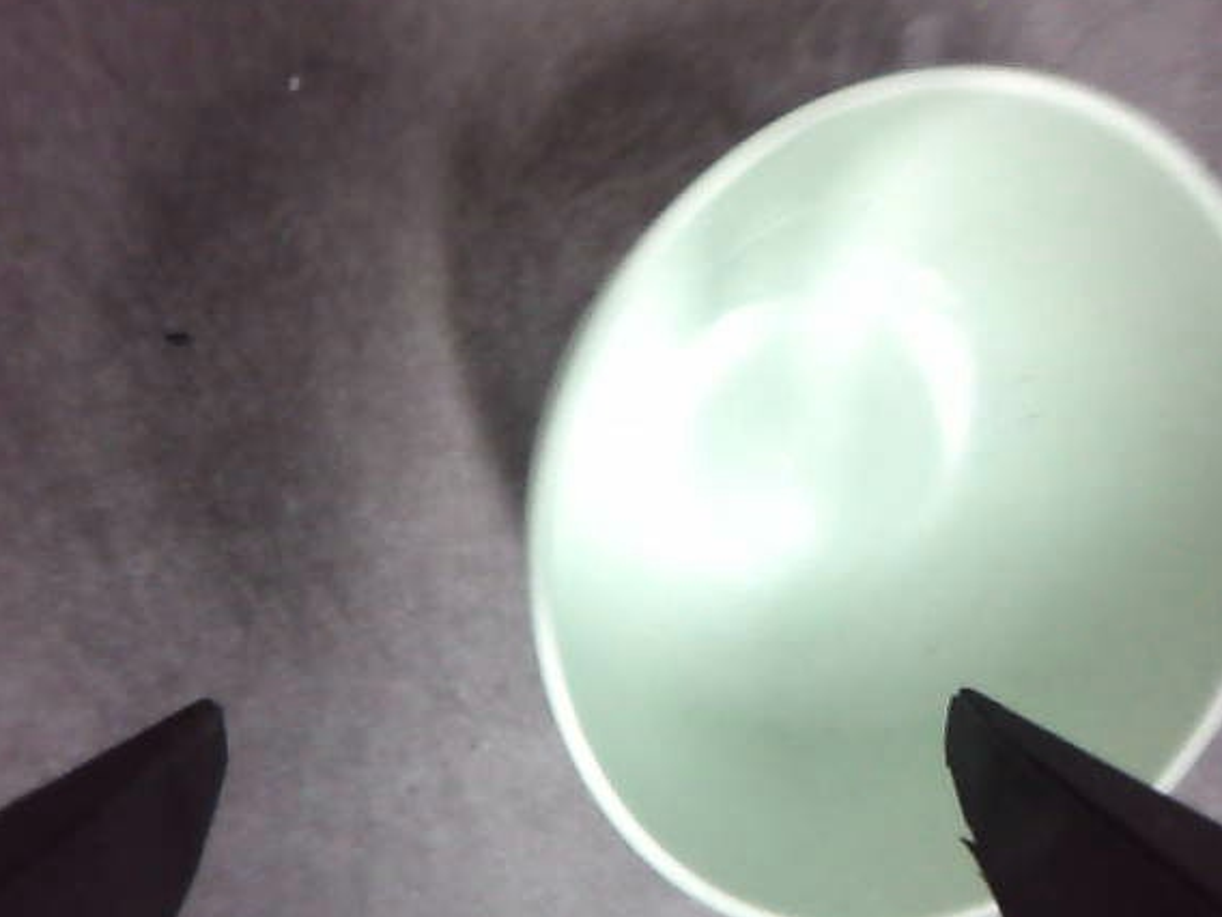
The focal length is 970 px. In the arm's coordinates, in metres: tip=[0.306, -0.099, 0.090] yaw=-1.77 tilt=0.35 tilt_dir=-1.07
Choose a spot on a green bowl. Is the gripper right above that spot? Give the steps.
Green bowl: at (902, 431)
Spot straight below the gripper: (570, 685)
Error right in the image ≈ 0.084 m
Error up in the image ≈ 0.029 m
Image right, in the arm's axes = (cos(yaw), sin(yaw)) = (cos(-1.77), sin(-1.77)) = (-0.198, -0.980)
Image up, in the arm's axes = (-sin(yaw), cos(yaw)) = (0.980, -0.198)
Move = error right * image right + error up * image up = 0.084 * (-0.198, -0.980) + 0.029 * (0.980, -0.198) = (0.012, -0.088) m
Goal = tip + move = (0.306, -0.099) + (0.012, -0.088) = (0.318, -0.187) m
Distance to move = sqrt(0.012^2 + (-0.088)^2) = 0.089 m
Lined up (within 0.02 m)? 0.089 >= 0.02, so no
